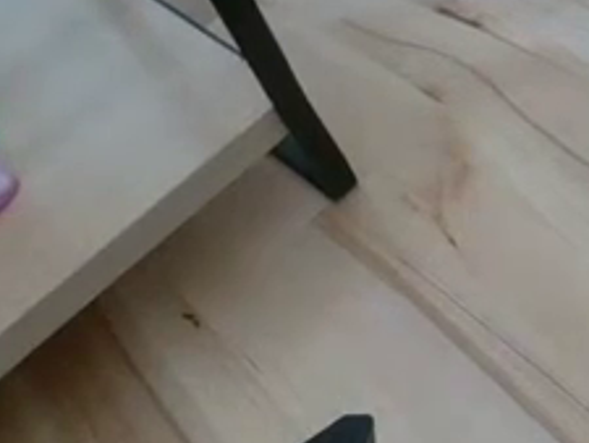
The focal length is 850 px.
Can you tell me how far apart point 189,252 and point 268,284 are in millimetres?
40

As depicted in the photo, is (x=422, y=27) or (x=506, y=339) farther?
(x=422, y=27)

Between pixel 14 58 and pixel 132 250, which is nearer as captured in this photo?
pixel 132 250

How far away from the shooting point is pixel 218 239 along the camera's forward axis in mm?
314

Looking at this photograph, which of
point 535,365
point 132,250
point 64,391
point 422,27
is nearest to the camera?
point 535,365

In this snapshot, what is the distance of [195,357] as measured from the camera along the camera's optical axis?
283 millimetres

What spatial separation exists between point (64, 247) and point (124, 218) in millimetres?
21

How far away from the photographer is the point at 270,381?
0.861 ft

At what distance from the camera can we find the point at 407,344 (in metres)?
0.25

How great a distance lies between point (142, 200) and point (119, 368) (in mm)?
59

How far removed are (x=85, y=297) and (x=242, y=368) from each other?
52 millimetres

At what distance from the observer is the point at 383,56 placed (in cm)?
34.2

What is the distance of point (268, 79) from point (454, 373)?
108 mm

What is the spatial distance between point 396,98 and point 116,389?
0.14 metres

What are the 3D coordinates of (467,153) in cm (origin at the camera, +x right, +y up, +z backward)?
(5.9, 2.3, -28.8)

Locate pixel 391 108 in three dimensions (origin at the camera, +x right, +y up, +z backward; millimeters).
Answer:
(37, 41, -320)

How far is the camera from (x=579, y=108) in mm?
279

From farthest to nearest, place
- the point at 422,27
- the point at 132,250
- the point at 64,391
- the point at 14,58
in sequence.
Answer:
the point at 14,58 > the point at 422,27 > the point at 64,391 > the point at 132,250

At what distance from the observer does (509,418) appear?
0.22m

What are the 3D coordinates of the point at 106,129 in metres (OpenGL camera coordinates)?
(-0.062, 0.030, -0.312)

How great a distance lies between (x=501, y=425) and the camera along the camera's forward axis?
0.22 metres

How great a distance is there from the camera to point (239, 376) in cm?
27.0

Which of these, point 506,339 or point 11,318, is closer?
point 506,339
